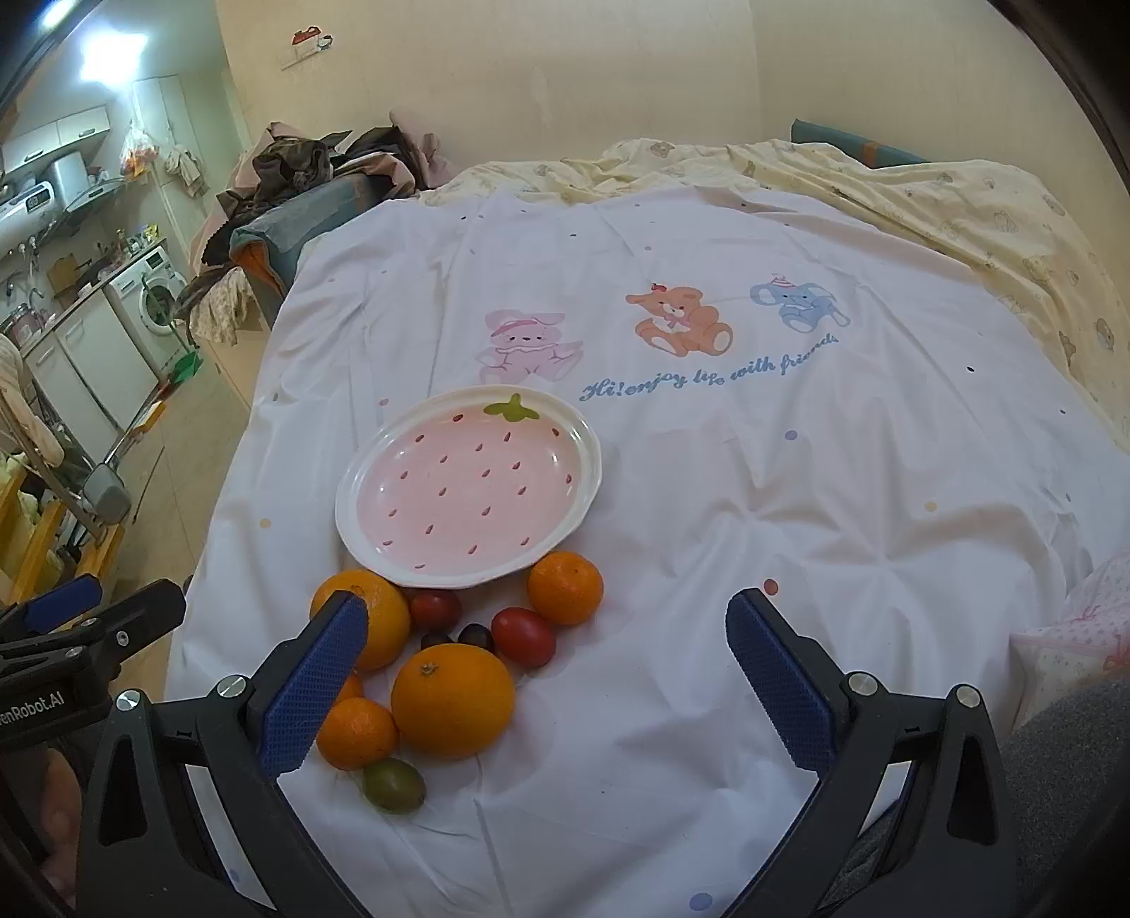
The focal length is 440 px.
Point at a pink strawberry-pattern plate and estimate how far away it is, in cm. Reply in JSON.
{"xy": [460, 492], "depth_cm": 32.8}
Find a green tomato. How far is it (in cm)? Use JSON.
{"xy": [394, 785], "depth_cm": 16.1}
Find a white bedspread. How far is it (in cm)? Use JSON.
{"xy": [900, 460], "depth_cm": 25.6}
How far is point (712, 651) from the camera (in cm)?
20.2
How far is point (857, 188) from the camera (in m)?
0.62
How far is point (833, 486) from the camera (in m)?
0.26
